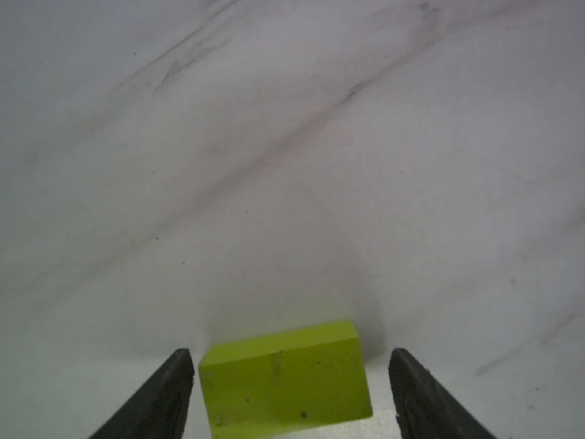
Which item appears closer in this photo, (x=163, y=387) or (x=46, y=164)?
(x=163, y=387)

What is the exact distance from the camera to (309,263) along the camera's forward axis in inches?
3.78

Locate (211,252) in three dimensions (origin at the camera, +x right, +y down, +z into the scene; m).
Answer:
(-0.032, 0.012, 0.096)

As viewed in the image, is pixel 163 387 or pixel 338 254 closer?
pixel 163 387

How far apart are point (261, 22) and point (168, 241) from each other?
85 mm

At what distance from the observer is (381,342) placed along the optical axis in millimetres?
97

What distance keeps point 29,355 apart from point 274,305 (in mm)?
105

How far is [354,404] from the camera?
0.278ft

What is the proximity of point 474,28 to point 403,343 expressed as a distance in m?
0.112

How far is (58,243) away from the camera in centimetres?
9.7

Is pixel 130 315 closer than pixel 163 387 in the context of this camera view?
No

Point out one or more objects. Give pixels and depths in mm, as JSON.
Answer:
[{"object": "lime-green wooden block", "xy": [284, 380], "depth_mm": 86}]

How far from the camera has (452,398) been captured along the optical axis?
0.230ft

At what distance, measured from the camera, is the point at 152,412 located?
0.067 m

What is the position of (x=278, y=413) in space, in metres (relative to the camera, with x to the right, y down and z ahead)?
(-0.005, 0.063, 0.085)

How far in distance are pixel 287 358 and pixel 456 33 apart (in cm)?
12.4

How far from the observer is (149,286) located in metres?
0.097

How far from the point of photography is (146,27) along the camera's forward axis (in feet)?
0.302
